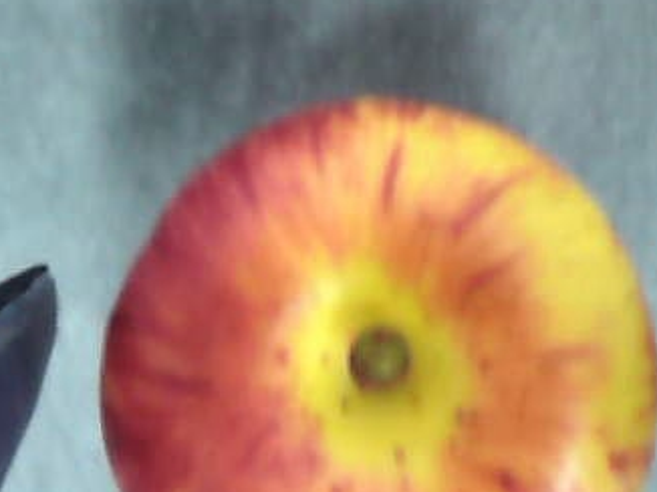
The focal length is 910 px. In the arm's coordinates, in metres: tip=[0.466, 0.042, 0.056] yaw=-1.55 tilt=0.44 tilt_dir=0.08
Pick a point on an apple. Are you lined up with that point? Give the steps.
Apple: pixel (379, 349)
Where the gripper would land: (380, 289)
Offset right in the image ≈ 0.000 m
Offset up in the image ≈ -0.004 m
Image right, in the arm's axes = (cos(yaw), sin(yaw)) = (cos(-1.55), sin(-1.55)) = (0.021, -1.000)
Image up, in the arm's axes = (-sin(yaw), cos(yaw)) = (1.000, 0.021)
Move = offset right × image right + offset up × image up = 0.000 × (0.021, -1.000) + (-0.004) × (1.000, 0.021) = (-0.004, 0.000) m
Goal = tip + move = (0.466, 0.042) + (-0.004, 0.000) = (0.462, 0.042) m
Distance to move = √((-0.004)² + 0.000²) = 0.004 m
Lined up (within 0.02 m)? 0.004 < 0.02, so yes
